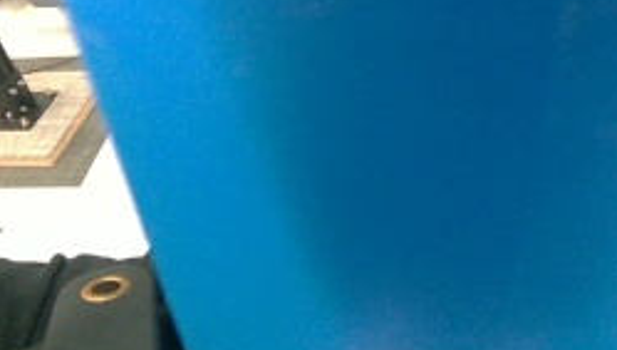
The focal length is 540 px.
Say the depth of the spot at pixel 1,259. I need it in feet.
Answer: around 1.4 ft
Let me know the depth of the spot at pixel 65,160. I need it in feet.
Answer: around 4.9 ft
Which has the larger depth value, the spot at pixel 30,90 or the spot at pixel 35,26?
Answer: the spot at pixel 35,26
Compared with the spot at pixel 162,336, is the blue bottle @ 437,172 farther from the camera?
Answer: no
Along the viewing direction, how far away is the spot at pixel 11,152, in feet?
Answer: around 5.0 ft
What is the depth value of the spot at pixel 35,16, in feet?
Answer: around 7.2 ft
